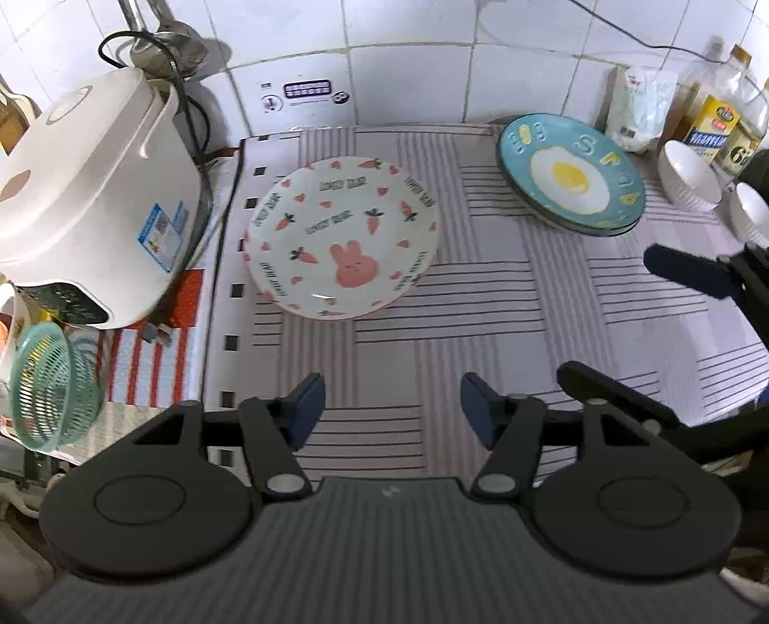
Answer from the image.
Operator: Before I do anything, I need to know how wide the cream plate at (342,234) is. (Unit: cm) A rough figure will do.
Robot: 20 cm
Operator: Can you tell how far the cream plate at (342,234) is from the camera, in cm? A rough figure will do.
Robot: 37 cm
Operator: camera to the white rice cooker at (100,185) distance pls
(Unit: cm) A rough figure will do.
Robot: 21 cm
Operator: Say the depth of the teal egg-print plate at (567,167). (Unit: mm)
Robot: 390 mm
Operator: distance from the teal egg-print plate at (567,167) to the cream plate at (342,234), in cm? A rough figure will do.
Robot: 29 cm
